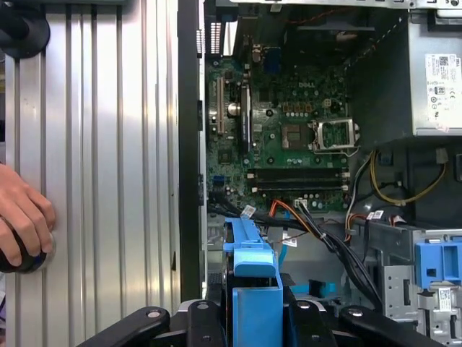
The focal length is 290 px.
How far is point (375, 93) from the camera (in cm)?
38.9
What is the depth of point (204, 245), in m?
0.290
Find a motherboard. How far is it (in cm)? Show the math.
Position in the image: (281, 135)
Opposite edges: (278, 198), (283, 69)
Span in the image = √((283 - 278)² + (198 - 69)²) = 129 px
Physical span ≈ 20.5 cm
Distance = focal length × physical span / span in the image = 290 × 20.5 / 129 = 46.1 cm
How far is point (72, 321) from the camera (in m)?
0.440
